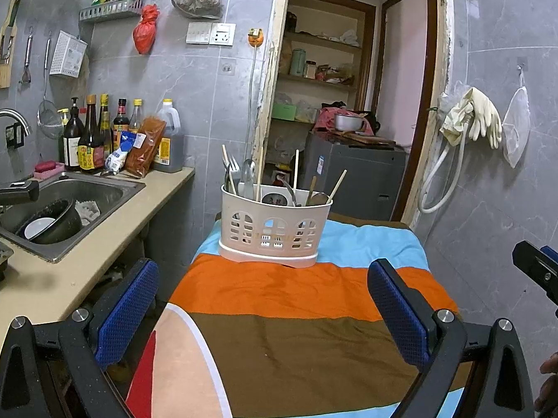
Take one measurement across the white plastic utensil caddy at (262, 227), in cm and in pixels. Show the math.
Actual size ≈ 17.5 cm
Edges: (221, 223), (320, 235)
Apparent size = √((320 - 221)² + (235 - 223)²) = 100 px
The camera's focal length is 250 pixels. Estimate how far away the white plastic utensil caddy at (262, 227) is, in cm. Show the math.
Distance = focal length · actual size / apparent size = 250 · 17.5 / 100 = 43.8 cm
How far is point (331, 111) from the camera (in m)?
1.846
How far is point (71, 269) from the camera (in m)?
0.323
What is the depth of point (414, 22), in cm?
113.9
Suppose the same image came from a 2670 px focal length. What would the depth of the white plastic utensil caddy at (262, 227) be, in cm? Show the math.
Distance = focal length · actual size / apparent size = 2670 · 17.5 / 100 = 467.2 cm
